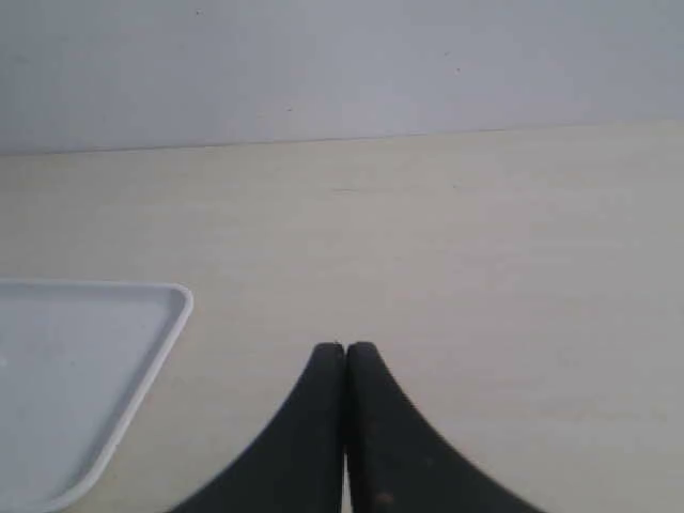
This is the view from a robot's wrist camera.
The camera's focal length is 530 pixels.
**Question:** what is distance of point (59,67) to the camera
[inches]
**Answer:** about 24.8 in

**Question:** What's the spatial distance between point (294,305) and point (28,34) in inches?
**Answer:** about 18.7 in

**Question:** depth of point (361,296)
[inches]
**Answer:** about 16.0 in

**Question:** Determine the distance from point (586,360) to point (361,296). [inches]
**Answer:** about 6.3 in

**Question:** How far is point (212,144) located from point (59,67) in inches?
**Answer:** about 7.6 in

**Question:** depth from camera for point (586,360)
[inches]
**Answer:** about 13.4 in

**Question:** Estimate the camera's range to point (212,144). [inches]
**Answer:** about 26.7 in

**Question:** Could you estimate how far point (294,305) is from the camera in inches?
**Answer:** about 16.0 in

